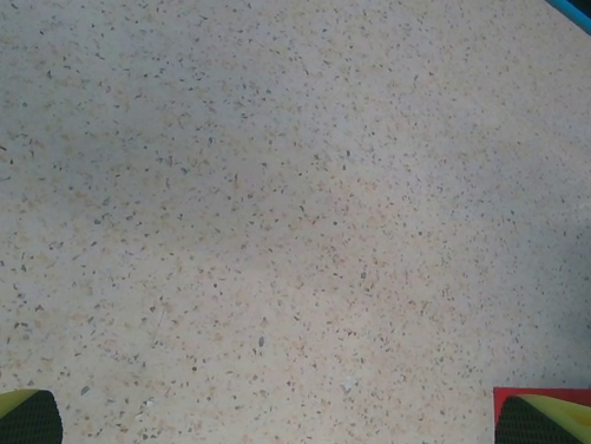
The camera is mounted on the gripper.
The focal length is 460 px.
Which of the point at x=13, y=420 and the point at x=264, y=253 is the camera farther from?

the point at x=264, y=253

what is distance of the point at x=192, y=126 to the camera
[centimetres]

26.7 cm

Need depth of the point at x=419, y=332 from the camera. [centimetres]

31.7 cm

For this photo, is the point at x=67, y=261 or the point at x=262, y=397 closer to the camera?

the point at x=67, y=261

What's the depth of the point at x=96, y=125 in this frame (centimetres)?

23.9 cm

